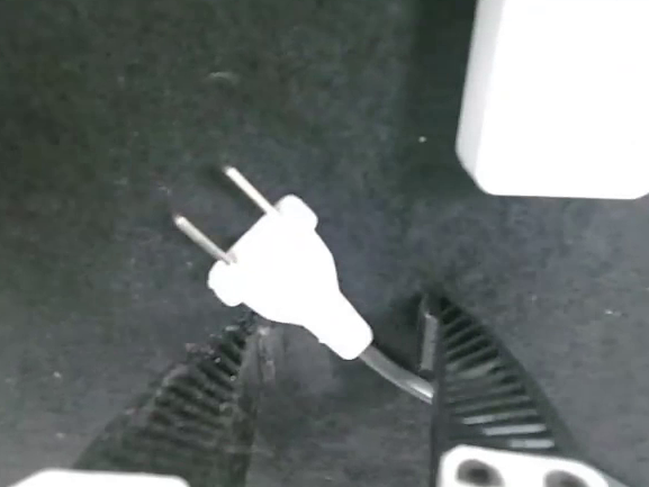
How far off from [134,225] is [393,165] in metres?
0.056

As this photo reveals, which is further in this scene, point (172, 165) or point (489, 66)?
point (172, 165)

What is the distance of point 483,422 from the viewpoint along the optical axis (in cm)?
8.7

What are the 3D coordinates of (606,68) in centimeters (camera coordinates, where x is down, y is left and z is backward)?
(-2.6, -4.2, -7.6)

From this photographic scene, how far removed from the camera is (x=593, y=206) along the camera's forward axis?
4.11 inches

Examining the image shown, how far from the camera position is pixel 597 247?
109mm

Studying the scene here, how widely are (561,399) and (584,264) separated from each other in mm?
39

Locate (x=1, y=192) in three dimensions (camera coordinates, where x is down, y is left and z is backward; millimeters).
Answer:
(-10, 67, -106)

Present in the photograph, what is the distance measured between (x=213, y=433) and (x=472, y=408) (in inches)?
1.77

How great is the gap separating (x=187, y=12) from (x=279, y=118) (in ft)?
0.078

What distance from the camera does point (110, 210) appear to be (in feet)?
0.353

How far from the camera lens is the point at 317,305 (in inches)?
4.35

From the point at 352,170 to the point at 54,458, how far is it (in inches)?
4.63

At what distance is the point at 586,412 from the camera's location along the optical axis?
13.0 centimetres

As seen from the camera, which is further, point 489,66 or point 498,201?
point 498,201

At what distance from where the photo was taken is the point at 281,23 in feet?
0.295

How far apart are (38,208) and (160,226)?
0.083ft

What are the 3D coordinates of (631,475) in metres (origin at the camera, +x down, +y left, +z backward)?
(0.064, -0.085, -0.140)

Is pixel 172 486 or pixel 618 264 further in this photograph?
pixel 618 264

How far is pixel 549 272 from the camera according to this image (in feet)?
0.367

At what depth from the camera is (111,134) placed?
0.329ft
